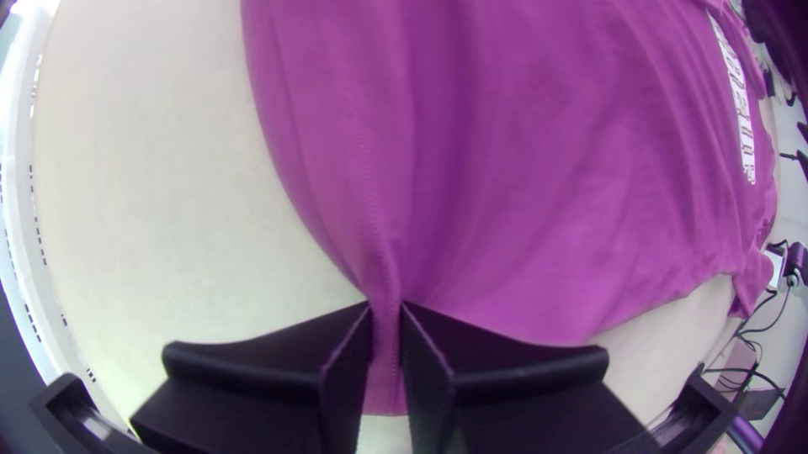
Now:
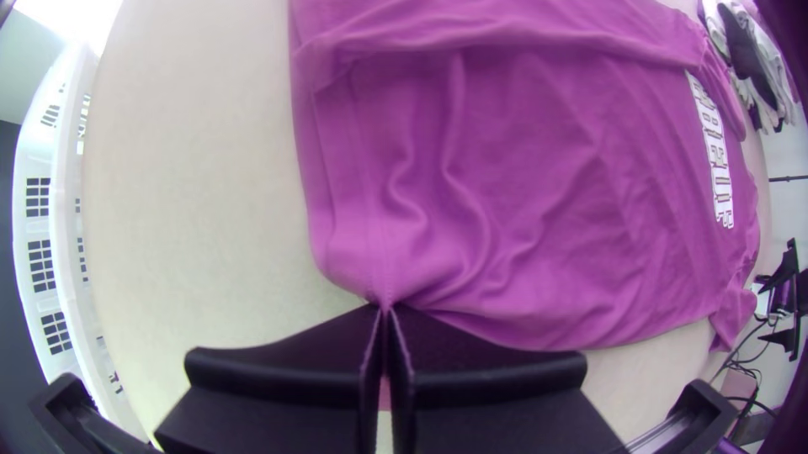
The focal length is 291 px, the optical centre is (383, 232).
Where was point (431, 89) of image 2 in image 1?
out of view
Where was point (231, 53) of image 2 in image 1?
out of view
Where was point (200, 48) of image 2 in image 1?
out of view
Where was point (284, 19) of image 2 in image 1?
out of view
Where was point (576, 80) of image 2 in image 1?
out of view
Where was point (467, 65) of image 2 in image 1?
out of view
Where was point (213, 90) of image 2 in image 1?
out of view
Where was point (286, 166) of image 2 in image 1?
[228, 54]
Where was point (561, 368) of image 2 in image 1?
on the gripper
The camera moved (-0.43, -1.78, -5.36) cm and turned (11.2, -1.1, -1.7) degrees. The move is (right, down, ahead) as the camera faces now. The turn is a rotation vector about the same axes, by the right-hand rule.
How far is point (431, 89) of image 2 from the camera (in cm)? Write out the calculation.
In image 1: out of view, so can't triangulate
Depth by eye: about 14.9 cm
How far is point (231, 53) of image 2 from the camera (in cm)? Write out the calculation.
In image 1: out of view, so can't triangulate
Depth by eye: about 15.5 cm
